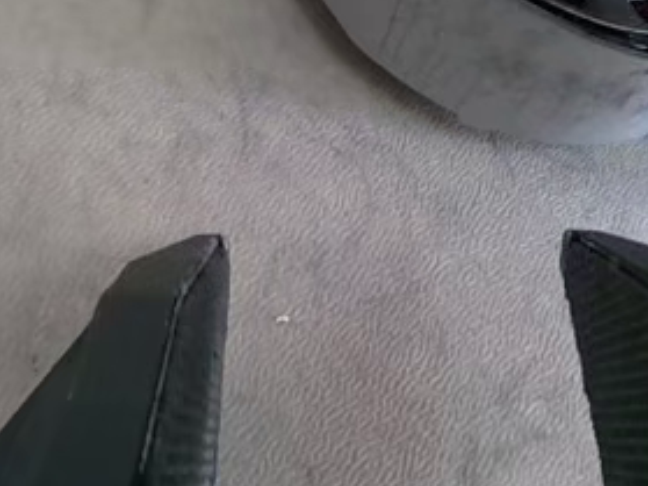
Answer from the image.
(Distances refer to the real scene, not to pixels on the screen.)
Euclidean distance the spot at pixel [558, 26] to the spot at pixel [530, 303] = 1.6 inches
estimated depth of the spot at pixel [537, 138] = 5.7 inches
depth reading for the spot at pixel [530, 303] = 5.3 inches
